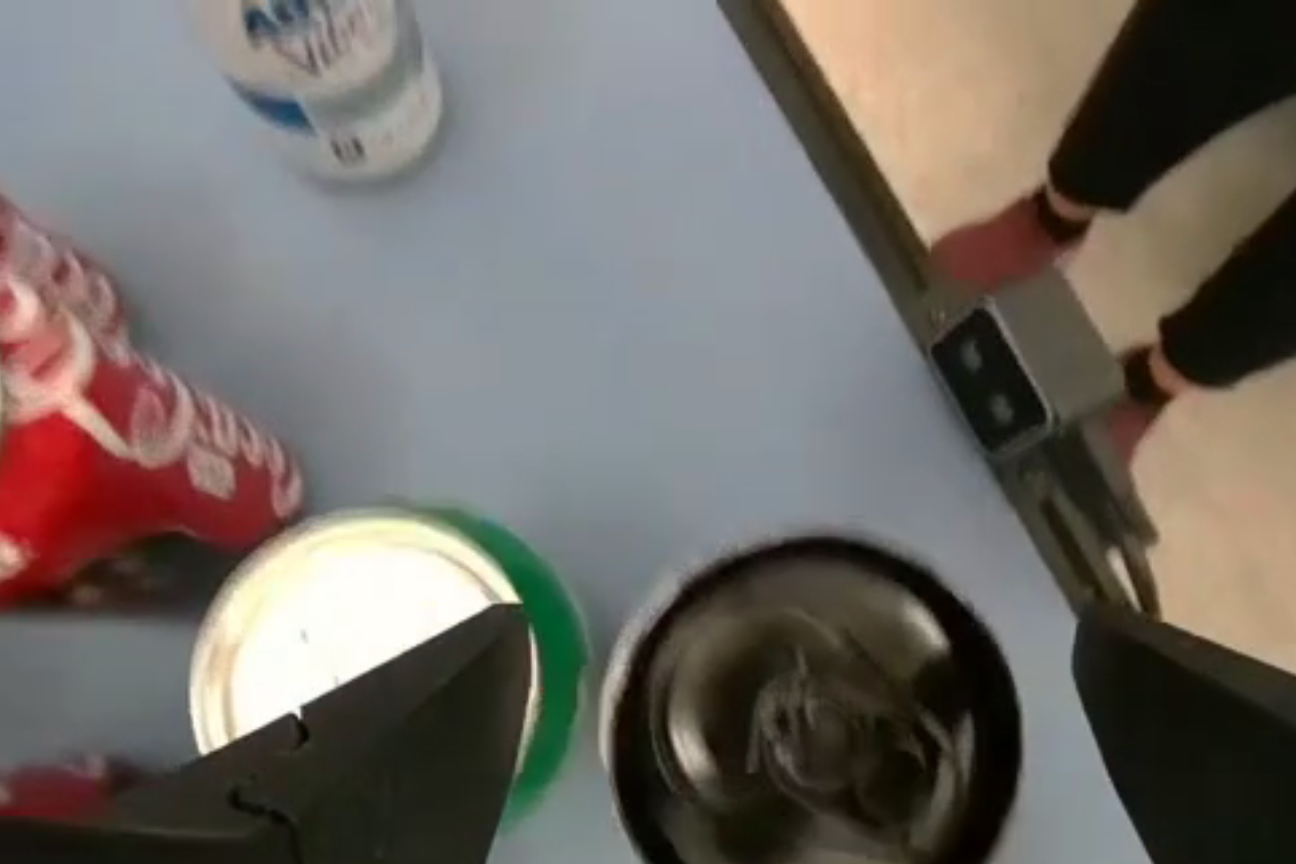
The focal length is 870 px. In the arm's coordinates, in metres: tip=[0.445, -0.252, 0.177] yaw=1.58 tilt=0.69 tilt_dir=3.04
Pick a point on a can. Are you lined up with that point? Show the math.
Can: pixel (374, 575)
Going straight down, the gripper lands at: (793, 654)
Error right in the image ≈ -0.066 m
Error up in the image ≈ 0.017 m
Image right, in the arm's axes = (cos(yaw), sin(yaw)) = (cos(1.58), sin(1.58)) = (-0.009, 1.000)
Image up, in the arm's axes = (-sin(yaw), cos(yaw)) = (-1.000, -0.009)
Move = error right * image right + error up * image up = -0.066 * (-0.009, 1.000) + 0.017 * (-1.000, -0.009) = (-0.016, -0.066) m
New position = tip + move = (0.445, -0.252) + (-0.016, -0.066) = (0.429, -0.318) m
Length of the move = sqrt((-0.016)^2 + (-0.066)^2) = 0.068 m
Lined up (within 0.02 m)? 0.068 >= 0.02, so no
